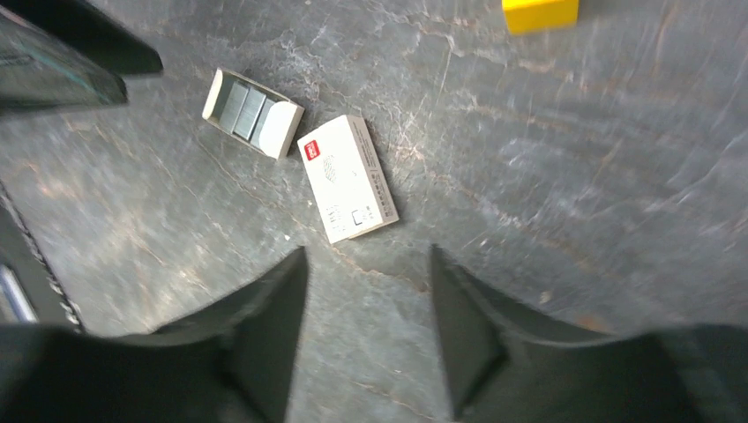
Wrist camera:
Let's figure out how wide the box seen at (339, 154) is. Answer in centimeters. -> Probably around 3.4 cm.
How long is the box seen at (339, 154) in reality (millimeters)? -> Somewhere around 55 mm.
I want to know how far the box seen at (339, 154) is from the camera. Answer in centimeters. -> It's about 17.9 cm away.
